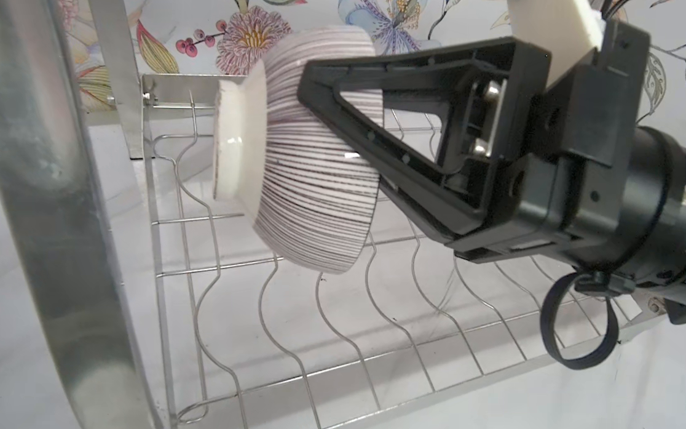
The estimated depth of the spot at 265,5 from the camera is 454 mm.
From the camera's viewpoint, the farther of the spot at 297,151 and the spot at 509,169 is the spot at 297,151.
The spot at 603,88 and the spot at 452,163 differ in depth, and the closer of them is the spot at 603,88.
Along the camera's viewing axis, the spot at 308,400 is 280 mm out.
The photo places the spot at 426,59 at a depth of 156 mm.
